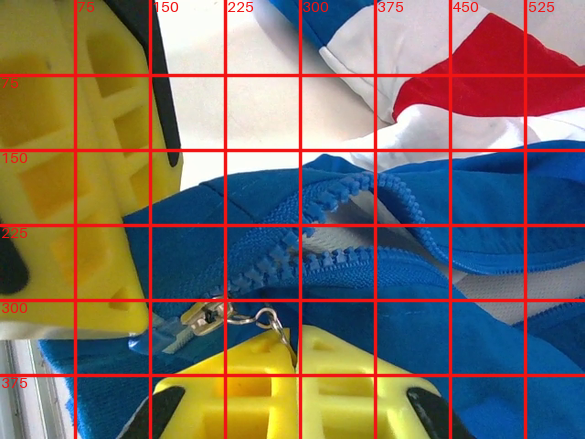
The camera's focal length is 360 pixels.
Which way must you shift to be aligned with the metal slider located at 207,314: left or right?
Left.
